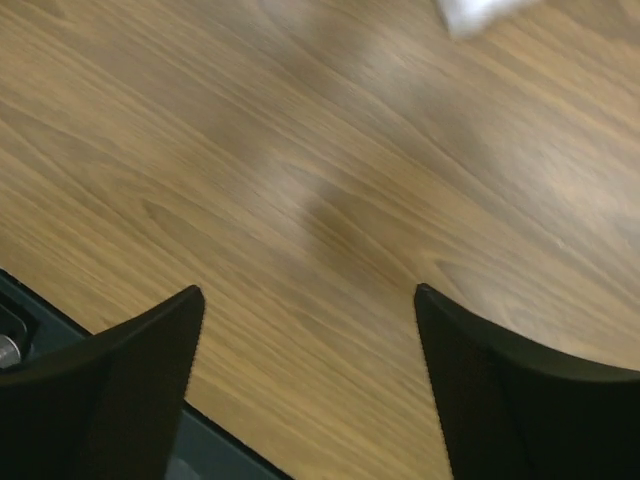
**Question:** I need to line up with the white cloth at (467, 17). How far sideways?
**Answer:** right by 7 cm

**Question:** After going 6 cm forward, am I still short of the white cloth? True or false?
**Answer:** true

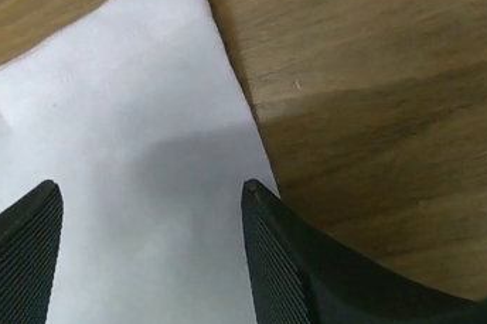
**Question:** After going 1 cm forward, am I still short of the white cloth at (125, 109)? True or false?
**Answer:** true

